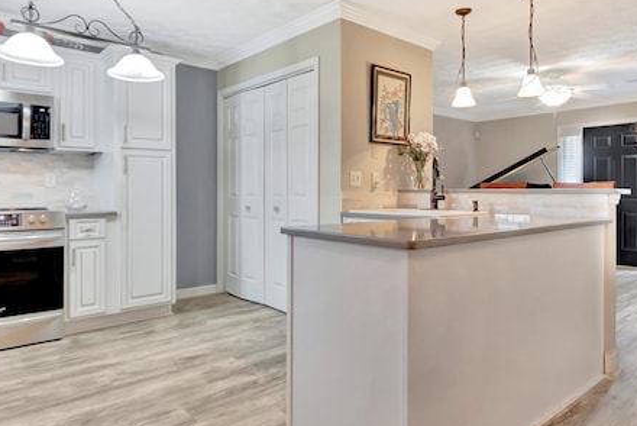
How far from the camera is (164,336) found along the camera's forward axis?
3.32 meters

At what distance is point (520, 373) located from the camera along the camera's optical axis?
6.09ft

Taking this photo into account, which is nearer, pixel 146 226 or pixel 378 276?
pixel 378 276

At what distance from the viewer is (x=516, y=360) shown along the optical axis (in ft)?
5.99

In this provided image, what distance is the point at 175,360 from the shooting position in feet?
9.36

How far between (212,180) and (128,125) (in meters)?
1.18

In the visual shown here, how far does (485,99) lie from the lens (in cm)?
627

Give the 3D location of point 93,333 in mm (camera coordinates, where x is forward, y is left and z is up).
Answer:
(3417, 1688, -903)

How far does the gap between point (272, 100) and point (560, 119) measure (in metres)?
4.99

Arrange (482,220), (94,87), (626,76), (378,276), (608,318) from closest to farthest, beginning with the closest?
(378,276)
(482,220)
(608,318)
(94,87)
(626,76)

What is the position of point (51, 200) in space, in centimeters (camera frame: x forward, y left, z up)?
(375, 222, 11)

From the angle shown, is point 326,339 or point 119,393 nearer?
point 326,339

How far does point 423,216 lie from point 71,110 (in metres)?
2.86

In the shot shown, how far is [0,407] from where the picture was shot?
226 cm

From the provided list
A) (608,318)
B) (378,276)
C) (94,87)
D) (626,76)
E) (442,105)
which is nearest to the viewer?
(378,276)

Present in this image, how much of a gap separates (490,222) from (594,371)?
1.15 m

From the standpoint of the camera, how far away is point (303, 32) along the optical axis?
3.50 metres

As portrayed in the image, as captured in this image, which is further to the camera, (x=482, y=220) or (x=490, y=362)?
(x=482, y=220)

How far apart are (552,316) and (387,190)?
69.2 inches

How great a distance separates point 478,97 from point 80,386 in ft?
18.9

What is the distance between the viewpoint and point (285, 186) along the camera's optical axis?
150 inches

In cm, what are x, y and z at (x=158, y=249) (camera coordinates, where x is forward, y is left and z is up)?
(382, 136, -31)

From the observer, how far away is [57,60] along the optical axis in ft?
7.77
